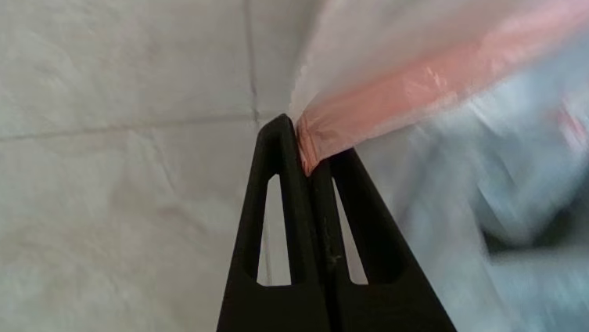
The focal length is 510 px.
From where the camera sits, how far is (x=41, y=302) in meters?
0.481

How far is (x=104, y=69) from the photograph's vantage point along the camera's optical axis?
397 mm

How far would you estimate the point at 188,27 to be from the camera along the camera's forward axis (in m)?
0.390

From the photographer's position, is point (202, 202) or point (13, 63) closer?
point (13, 63)

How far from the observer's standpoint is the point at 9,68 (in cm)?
39.0

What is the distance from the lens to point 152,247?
18.29 inches

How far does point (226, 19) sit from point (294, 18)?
53 millimetres

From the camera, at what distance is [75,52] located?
0.390 metres

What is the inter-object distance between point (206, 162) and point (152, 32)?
0.117 metres

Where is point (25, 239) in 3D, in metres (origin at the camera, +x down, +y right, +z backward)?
(0.069, -0.250, -0.452)

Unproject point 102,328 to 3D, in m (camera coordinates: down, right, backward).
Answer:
(0.164, -0.194, -0.499)

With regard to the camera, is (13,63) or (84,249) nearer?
(13,63)

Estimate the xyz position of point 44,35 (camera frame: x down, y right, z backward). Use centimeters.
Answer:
(-10.3, -19.8, -38.3)

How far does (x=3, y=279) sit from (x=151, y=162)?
7.67 inches

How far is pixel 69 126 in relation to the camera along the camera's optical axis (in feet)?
1.354

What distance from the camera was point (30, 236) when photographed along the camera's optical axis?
17.77 inches

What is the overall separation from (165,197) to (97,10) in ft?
0.549

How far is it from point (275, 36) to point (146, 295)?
10.90 inches

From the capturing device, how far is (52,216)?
44.4cm

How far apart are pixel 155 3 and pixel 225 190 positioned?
168 mm
